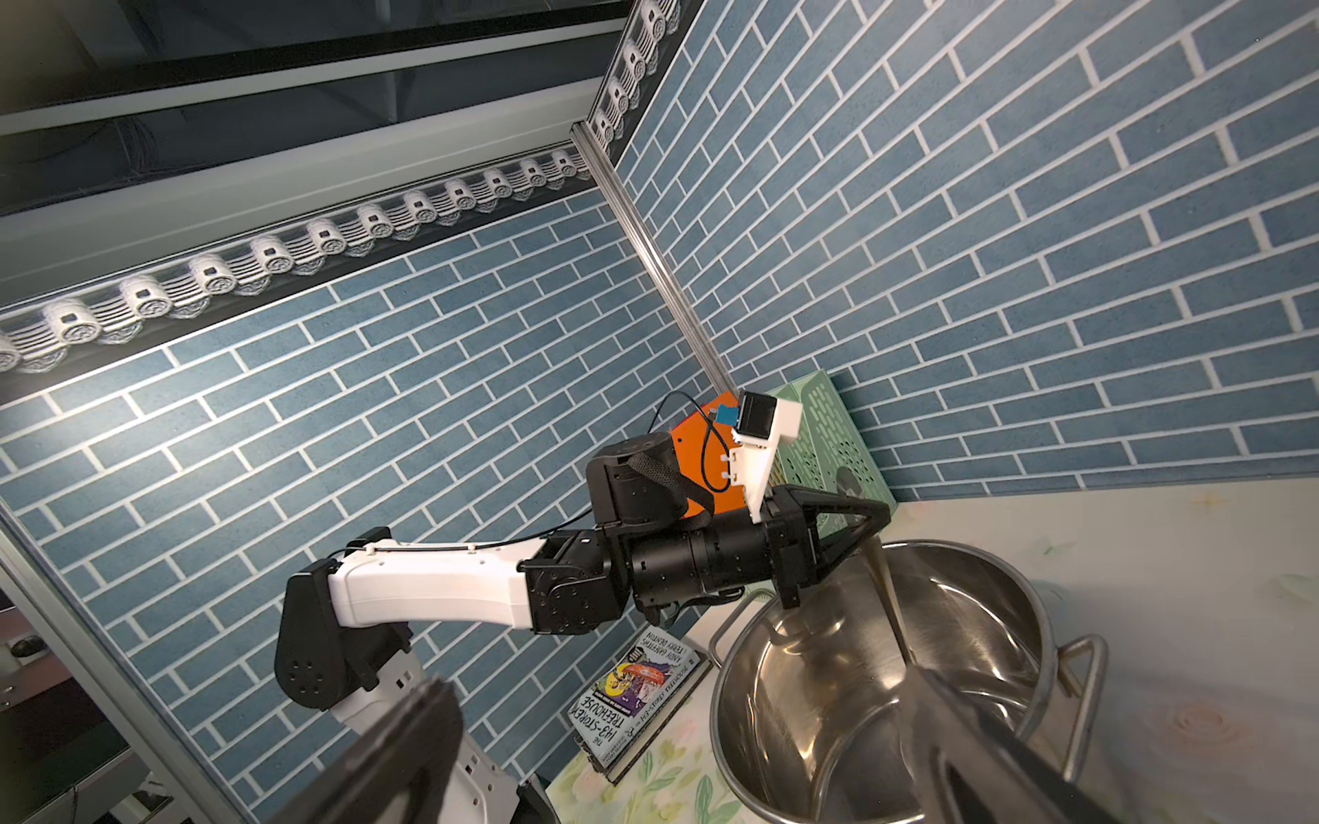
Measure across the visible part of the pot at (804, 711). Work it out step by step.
Physical span ≈ 27.7 cm
Edges: (716, 685), (1103, 675)
Span in pixels = √((1103 − 716)² + (685 − 675)²) = 387 px
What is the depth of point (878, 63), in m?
0.571
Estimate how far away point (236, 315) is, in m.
0.686
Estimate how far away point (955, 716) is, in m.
0.078
